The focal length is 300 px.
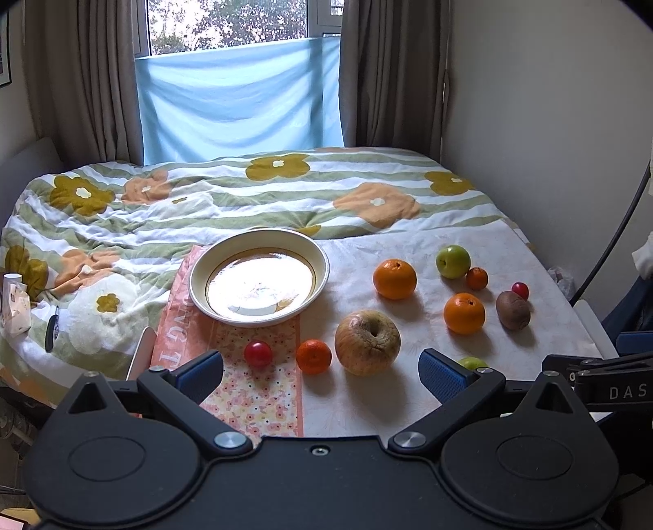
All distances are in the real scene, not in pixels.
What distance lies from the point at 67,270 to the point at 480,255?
1.111 metres

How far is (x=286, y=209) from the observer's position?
958 millimetres

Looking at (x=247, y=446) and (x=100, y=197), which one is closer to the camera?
(x=247, y=446)

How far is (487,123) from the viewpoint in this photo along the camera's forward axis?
105.9 cm

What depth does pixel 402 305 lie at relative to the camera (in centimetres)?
40.9

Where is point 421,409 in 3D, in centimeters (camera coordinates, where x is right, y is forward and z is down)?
(10.9, 29.7, 13.7)

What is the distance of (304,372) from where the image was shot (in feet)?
1.069

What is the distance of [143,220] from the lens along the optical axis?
0.953 meters

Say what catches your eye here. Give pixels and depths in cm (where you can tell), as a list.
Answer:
- pink patterned mat (261, 391): 31.8 cm
- blue cloth (241, 97): 135.8 cm
- window (241, 20)
- small red tomato (258, 354): 33.0 cm
- big wrinkled apple (367, 341): 29.7 cm
- small mandarin (313, 357): 32.1 cm

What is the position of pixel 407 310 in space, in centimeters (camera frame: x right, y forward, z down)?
(11.9, 40.3, 3.7)

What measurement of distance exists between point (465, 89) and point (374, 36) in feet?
1.677

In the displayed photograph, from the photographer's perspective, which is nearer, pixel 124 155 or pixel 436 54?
pixel 436 54

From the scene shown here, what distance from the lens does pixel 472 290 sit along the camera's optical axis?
1.409ft

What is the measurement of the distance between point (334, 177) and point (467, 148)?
723 mm

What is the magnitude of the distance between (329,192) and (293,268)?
664 mm

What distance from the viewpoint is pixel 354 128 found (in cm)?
148.6

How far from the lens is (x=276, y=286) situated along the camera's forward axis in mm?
431

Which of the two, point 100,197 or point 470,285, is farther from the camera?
point 100,197
